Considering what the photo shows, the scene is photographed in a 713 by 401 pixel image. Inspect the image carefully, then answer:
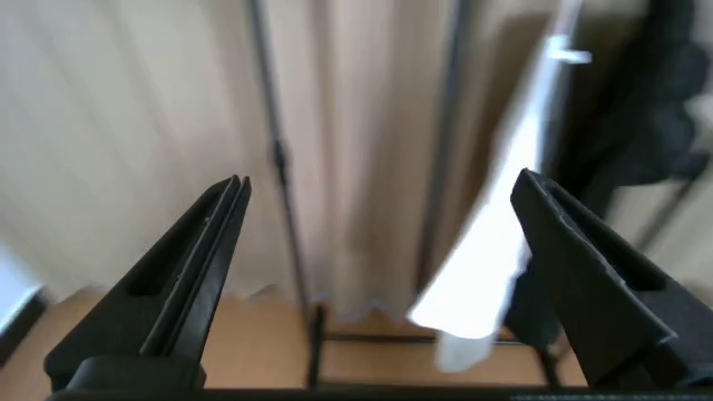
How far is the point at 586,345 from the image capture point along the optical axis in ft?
0.382

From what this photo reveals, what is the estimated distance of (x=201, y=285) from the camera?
0.103 metres

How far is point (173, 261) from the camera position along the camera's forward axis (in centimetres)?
10.3
